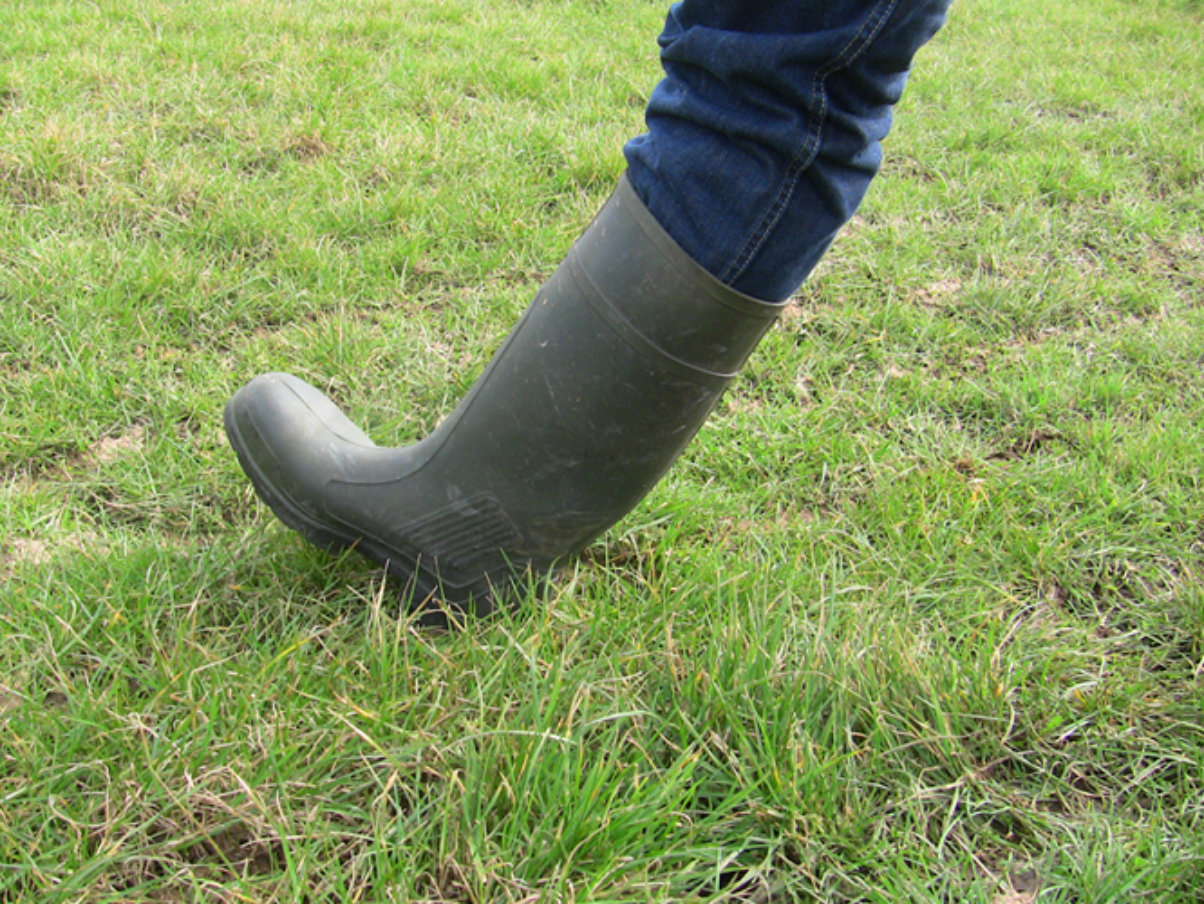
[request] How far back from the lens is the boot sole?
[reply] 99.7 cm
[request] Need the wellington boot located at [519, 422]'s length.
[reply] 39.1 cm
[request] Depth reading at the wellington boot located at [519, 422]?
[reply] 88.9 cm
